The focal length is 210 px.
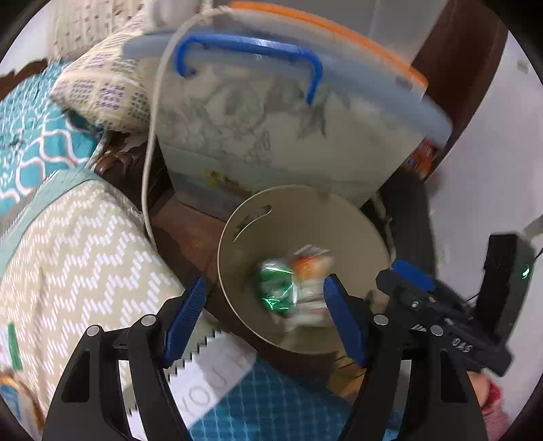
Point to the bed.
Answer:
[85, 244]

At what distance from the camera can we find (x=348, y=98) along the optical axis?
0.168 meters

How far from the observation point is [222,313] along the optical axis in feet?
1.234

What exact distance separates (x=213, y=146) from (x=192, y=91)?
9.1 cm

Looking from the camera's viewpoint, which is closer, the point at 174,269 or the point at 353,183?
the point at 353,183

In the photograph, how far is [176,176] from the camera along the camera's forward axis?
1.273 feet

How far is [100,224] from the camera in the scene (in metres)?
0.198

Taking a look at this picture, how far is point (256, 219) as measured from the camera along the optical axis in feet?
0.953

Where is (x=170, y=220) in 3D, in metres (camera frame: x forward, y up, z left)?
(0.459, 0.019, 0.226)

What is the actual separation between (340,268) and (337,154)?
170mm

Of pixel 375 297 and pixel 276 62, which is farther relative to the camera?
pixel 375 297

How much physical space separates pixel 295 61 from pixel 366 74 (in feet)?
0.219

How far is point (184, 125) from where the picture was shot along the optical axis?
0.869ft

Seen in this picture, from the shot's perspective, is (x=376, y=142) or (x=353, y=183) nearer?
(x=376, y=142)

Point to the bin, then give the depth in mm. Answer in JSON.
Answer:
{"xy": [272, 217], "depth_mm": 304}

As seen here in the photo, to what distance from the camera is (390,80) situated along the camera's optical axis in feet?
0.465

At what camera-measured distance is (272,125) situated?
22.6 cm

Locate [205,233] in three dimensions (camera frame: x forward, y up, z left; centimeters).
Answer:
(45.8, -1.0, 13.7)

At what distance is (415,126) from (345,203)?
147 millimetres
